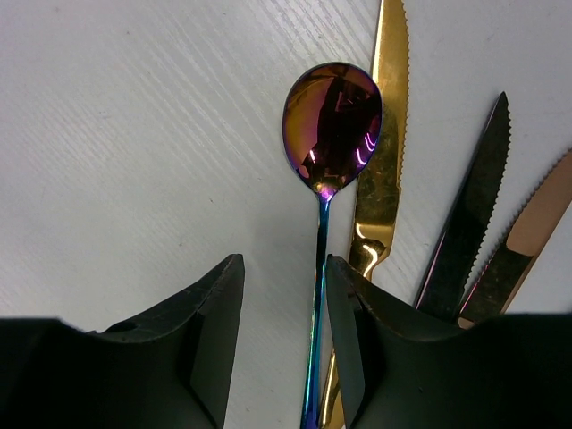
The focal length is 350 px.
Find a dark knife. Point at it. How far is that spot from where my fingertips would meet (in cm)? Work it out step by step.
Where the fingertips would meet: at (282, 262), depth ≈ 14.9 cm
Dark knife: at (445, 277), depth ≈ 16.1 cm
Ahead = object depth - fingertip depth = 16.1 - 14.9 = 1.2 cm
Right of the fingertips ≈ 7.5 cm
Down from the fingertips ≈ 0.9 cm
Distance = √(ahead² + right² + down²) = √(1.2² + 7.5² + 0.9²) = 7.6 cm
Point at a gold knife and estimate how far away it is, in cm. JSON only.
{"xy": [378, 180], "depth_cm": 15.2}
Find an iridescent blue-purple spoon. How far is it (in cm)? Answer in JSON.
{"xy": [332, 109], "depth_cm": 14.0}
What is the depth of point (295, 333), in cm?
17.1
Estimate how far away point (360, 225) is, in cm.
15.7
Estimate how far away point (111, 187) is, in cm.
16.0
